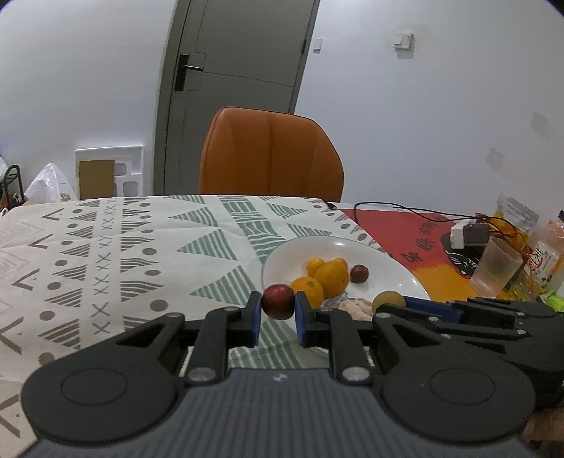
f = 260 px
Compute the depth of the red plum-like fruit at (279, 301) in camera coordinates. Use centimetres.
13.6 centimetres.
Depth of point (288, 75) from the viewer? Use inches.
59.1 inches.
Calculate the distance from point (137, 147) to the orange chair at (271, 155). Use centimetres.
104.5 centimetres.
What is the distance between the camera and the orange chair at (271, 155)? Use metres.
0.786 metres.
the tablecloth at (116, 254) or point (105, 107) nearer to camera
The tablecloth at (116, 254).
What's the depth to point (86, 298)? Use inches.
8.3 inches.
